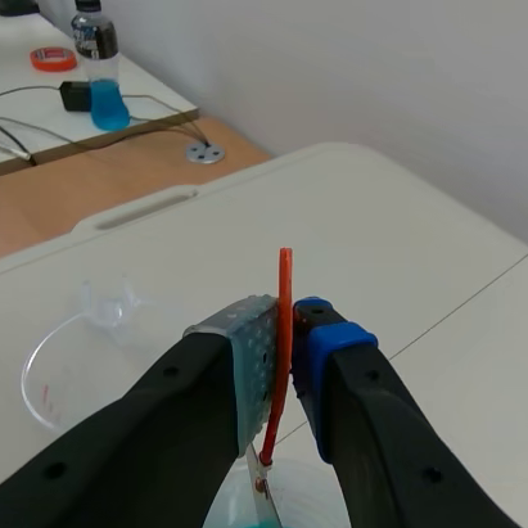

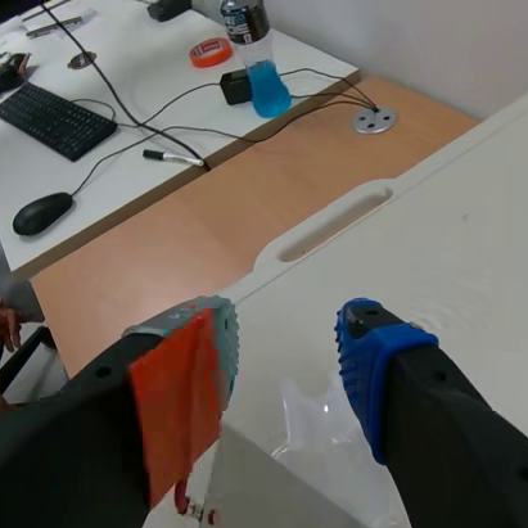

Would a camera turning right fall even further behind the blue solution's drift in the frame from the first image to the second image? no
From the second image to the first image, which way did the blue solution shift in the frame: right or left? left
